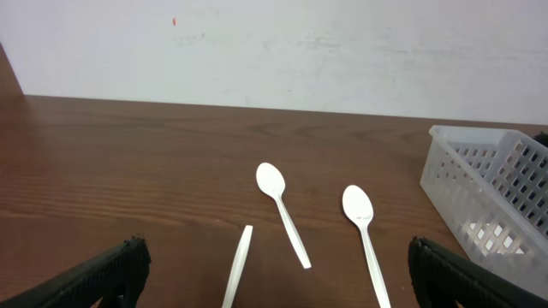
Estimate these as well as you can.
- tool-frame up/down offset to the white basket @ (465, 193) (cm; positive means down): 9.9
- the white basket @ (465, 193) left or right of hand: right
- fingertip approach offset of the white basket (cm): 18.2
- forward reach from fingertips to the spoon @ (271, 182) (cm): 25.8
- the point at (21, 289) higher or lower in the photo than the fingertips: lower
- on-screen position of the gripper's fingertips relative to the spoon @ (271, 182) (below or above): below
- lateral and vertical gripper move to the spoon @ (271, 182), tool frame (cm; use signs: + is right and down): -0.7, 13.2
